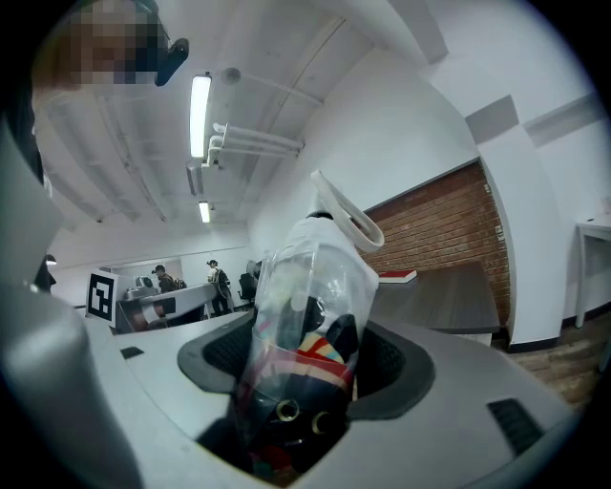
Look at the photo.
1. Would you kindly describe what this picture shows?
A fisheye view of a white room with ceiling lights, a brick wall section and people in the background, with a colourful item in clear plastic between dark gripper fingers.
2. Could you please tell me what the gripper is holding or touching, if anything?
A clear plastic-wrapped item
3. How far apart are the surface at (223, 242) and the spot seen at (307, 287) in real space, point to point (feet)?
18.1 ft
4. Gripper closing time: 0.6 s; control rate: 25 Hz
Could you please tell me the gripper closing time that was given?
0.6 s
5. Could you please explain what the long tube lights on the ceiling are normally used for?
They are normally used to light up a room.
